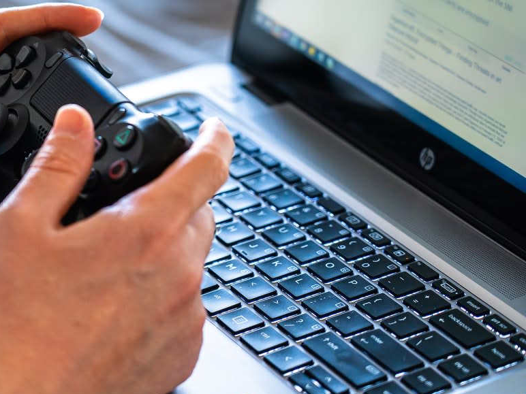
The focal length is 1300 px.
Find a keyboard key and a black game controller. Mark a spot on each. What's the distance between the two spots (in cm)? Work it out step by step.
Keyboard key: at (343, 359), depth ≈ 73.0 cm
Black game controller: at (32, 120), depth ≈ 74.8 cm
Gap across the image ≈ 22.2 cm
Depth gap = 74.8 - 73.0 = 1.8 cm
Distance = sqrt(gap across the image^2 + depth gap^2) = sqrt(22.2^2 + 1.8^2) = 22.3 cm
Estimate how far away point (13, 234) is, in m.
0.651
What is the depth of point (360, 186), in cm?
88.8
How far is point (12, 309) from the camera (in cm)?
65.0
